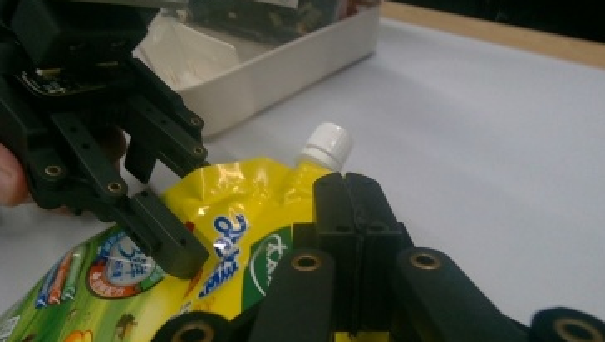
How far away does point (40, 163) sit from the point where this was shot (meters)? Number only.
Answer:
0.144
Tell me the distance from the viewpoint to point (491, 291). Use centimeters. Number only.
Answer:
16.7
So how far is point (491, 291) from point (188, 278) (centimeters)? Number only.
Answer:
13.8
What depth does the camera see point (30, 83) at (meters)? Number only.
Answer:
0.160
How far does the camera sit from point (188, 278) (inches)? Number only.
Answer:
5.9
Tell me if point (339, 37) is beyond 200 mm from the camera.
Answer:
Yes.
